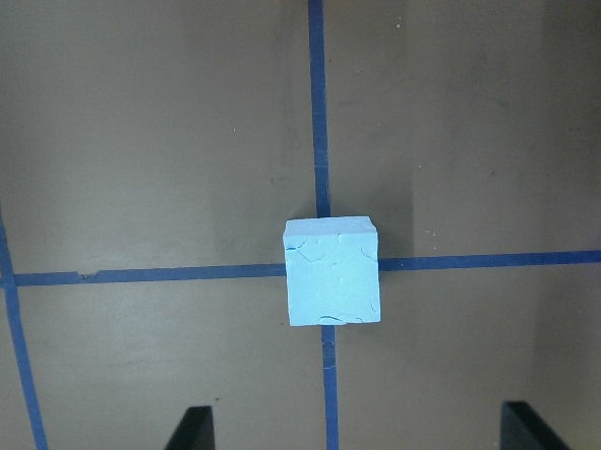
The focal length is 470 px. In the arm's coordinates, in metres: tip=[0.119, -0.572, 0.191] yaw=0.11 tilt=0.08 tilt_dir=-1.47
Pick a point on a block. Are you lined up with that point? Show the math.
Block: at (332, 253)
Going straight down, the gripper lands at: (338, 290)
Offset right in the picture ≈ -0.004 m
Offset up in the picture ≈ 0.025 m
Picture right, in the arm's axes = (cos(yaw), sin(yaw)) = (cos(0.11), sin(0.11)) = (0.994, 0.110)
Picture up, in the arm's axes = (-sin(yaw), cos(yaw)) = (-0.110, 0.994)
Move = offset right · picture right + offset up · picture up = -0.004 · (0.994, 0.110) + 0.025 · (-0.110, 0.994) = (-0.007, 0.024) m
New position = tip + move = (0.119, -0.572) + (-0.007, 0.024) = (0.112, -0.548) m
Length of the move = √((-0.007)² + 0.024²) = 0.025 m
Lined up (within 0.02 m)? 0.025 ≥ 0.02, so no
